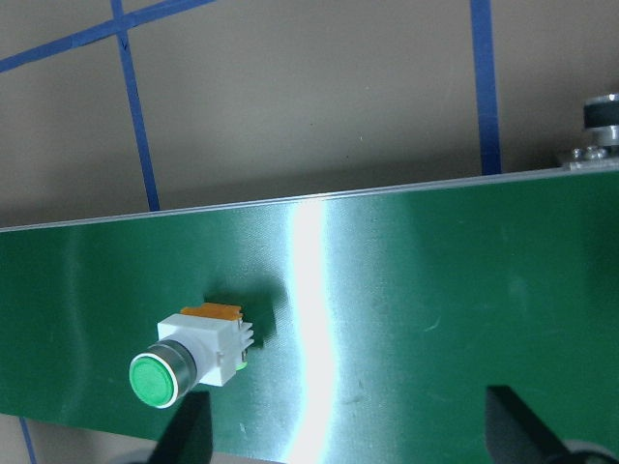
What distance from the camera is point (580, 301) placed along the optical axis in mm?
181

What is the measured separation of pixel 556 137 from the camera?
9.04 inches

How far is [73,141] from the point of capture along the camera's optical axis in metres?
0.361

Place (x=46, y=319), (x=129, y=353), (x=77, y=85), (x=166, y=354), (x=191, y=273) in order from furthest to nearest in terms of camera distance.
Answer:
1. (x=77, y=85)
2. (x=46, y=319)
3. (x=129, y=353)
4. (x=191, y=273)
5. (x=166, y=354)

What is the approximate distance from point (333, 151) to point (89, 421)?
0.836ft

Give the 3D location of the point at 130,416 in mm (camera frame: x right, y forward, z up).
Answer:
(-123, 298, -124)

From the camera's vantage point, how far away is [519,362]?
0.195 metres

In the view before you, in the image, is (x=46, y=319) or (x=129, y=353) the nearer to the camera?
(x=129, y=353)

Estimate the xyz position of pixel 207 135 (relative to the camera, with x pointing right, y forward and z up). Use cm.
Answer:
(-7.4, 31.1, 6.7)

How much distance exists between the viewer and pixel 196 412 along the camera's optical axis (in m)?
0.130

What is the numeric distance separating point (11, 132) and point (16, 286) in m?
0.151

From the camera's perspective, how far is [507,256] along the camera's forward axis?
0.188 meters

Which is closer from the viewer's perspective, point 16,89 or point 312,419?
point 312,419

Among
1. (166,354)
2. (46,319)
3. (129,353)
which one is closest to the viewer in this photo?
(166,354)

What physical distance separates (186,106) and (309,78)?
0.095 m

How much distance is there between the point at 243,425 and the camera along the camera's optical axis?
0.262m

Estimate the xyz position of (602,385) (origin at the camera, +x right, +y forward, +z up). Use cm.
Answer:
(11.9, 18.4, -6.4)

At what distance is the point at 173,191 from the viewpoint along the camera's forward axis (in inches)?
13.08

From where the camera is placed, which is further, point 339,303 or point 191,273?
point 191,273

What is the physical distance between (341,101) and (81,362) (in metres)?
0.248

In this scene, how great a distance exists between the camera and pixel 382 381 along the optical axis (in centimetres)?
22.2
